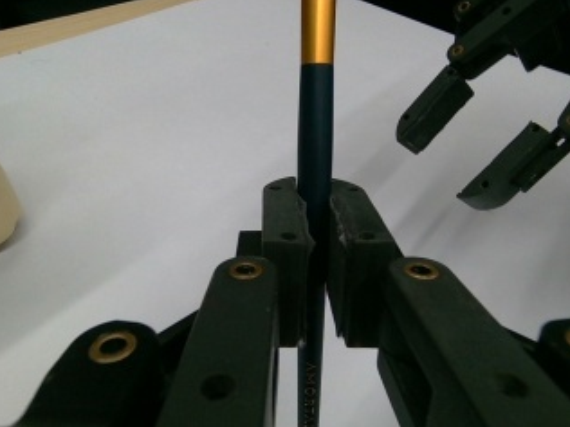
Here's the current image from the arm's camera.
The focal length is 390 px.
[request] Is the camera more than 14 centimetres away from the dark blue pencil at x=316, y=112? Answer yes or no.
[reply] No
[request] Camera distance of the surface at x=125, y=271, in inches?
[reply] 7.8 inches
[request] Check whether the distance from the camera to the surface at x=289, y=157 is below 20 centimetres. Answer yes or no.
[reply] No
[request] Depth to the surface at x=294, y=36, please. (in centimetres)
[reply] 41.4 centimetres
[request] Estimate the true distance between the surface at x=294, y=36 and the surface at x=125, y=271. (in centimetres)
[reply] 32.0 centimetres
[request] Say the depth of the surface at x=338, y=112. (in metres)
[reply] 0.324 metres
